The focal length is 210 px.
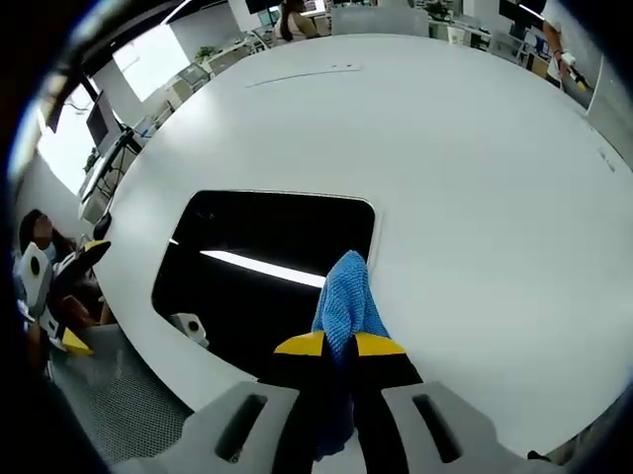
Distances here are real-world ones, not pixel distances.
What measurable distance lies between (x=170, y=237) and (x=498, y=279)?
1.134ft

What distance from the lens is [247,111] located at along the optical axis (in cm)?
31.7

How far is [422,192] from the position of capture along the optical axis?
0.546ft

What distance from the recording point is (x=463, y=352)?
0.108m

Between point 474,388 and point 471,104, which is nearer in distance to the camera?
point 474,388

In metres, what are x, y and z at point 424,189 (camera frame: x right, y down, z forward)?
(0.087, -0.045, 0.167)

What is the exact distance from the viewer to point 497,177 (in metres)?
0.159

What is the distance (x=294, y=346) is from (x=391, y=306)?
0.248ft

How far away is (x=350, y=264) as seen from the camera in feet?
0.385

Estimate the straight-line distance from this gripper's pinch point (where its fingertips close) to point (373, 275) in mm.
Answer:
41

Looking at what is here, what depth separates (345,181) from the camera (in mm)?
186

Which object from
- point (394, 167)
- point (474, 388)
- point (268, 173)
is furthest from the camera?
point (268, 173)

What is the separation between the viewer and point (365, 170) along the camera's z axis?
0.618ft

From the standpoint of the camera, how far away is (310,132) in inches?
9.24

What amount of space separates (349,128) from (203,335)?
26.8cm

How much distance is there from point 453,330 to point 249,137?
12.91 inches

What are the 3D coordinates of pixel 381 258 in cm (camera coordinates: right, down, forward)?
(4.0, 1.3, 14.8)

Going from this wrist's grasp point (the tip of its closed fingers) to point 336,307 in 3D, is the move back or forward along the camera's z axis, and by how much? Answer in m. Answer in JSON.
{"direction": "back", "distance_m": 0.026}

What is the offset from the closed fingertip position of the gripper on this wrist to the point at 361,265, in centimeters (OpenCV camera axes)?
(0.9, -4.1, -0.9)

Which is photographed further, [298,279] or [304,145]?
[304,145]

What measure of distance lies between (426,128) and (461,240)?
5.88 inches

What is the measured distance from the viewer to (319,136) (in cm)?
22.7

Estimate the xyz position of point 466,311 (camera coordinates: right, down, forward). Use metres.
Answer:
(0.100, 0.052, 0.119)

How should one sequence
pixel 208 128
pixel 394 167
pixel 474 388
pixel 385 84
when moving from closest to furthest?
pixel 474 388 → pixel 394 167 → pixel 385 84 → pixel 208 128

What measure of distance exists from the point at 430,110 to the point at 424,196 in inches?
6.52

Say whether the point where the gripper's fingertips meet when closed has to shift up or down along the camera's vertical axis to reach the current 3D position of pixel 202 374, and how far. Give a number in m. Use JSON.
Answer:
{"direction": "down", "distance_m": 0.066}

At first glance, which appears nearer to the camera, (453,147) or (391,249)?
(391,249)
